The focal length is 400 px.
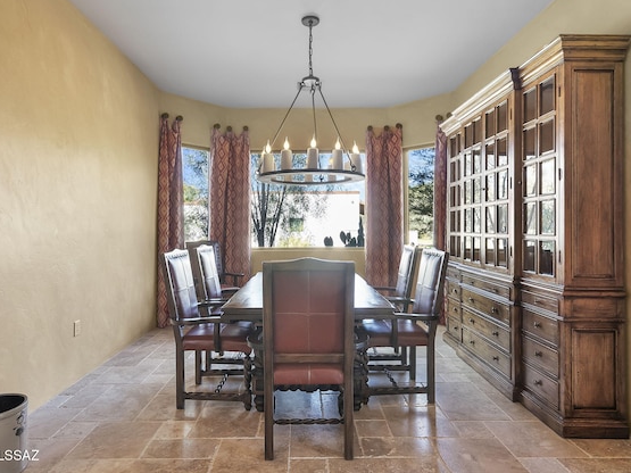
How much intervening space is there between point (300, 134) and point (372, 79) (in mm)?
1334

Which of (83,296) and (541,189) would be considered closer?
(541,189)

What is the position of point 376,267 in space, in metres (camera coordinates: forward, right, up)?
(5.19, 0.79, -0.41)

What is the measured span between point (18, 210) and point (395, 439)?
2620mm

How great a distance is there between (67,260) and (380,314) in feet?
7.57

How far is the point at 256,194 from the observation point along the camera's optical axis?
17.9 feet

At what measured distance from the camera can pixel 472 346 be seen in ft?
11.5

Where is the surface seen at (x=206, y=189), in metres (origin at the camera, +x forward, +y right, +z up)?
(5.31, -1.48, 0.64)

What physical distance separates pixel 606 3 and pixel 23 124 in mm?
3731

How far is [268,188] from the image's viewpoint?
18.0 ft

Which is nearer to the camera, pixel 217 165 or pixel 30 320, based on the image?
pixel 30 320

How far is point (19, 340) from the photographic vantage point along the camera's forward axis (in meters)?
2.39

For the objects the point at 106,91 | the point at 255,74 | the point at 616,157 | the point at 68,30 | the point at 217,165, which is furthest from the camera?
the point at 217,165

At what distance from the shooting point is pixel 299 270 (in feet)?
6.49

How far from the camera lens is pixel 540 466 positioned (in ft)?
6.62

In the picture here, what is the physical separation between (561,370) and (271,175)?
7.47 ft

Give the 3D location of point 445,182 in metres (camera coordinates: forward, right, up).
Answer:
(4.90, 1.58, 0.66)

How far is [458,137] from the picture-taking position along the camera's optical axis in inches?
151

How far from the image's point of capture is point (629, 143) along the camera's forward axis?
2299mm

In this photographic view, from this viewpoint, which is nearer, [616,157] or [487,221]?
[616,157]

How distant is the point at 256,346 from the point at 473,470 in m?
1.27

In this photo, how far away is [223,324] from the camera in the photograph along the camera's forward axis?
2914mm

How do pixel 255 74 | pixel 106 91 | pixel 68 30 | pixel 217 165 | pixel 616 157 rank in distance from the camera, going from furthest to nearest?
pixel 217 165, pixel 255 74, pixel 106 91, pixel 68 30, pixel 616 157
